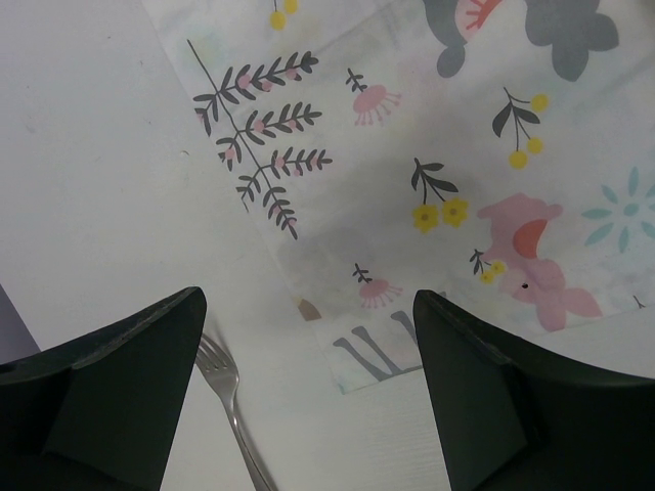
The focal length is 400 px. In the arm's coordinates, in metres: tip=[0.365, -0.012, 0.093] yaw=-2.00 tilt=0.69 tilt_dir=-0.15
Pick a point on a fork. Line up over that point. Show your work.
Fork: pixel (217, 367)
Going straight down, the gripper lands at: (344, 252)
Gap right in the picture ≈ -0.085 m
Gap up in the picture ≈ -0.085 m
Picture right, in the arm's axes = (cos(yaw), sin(yaw)) = (cos(-2.00), sin(-2.00)) = (-0.416, -0.909)
Picture up, in the arm's axes = (-sin(yaw), cos(yaw)) = (0.909, -0.416)
Move = gap right · picture right + gap up · picture up = -0.085 · (-0.416, -0.909) + (-0.085) · (0.909, -0.416) = (-0.042, 0.113) m
Target = tip + move = (0.365, -0.012) + (-0.042, 0.113) = (0.323, 0.101) m
Length of the move = √((-0.042)² + 0.113²) = 0.121 m
Lined up to begin with (within 0.02 m)? 0.121 ≥ 0.02, so no
